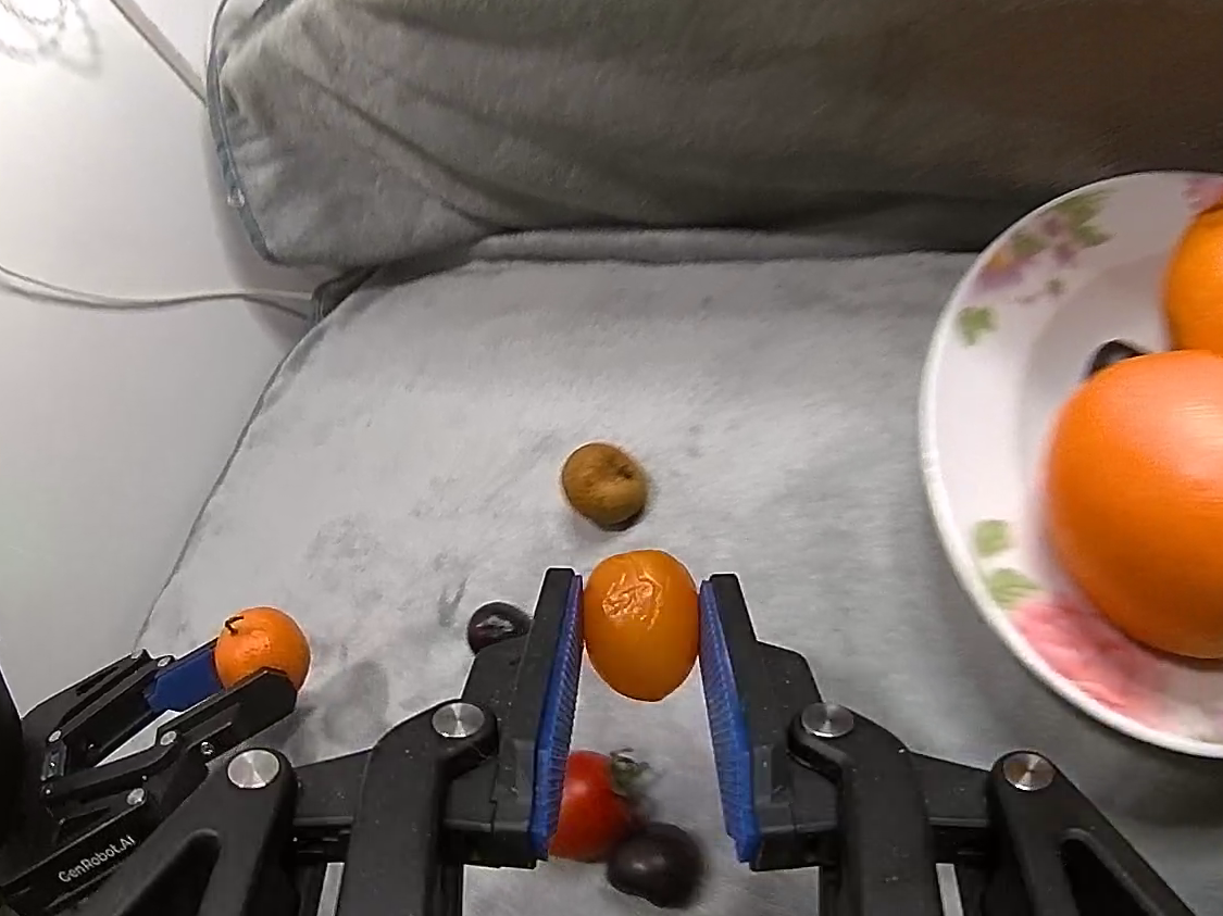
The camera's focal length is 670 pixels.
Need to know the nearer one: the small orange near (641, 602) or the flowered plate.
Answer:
the small orange
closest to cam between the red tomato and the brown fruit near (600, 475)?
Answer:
the red tomato
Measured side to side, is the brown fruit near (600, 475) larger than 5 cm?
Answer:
no
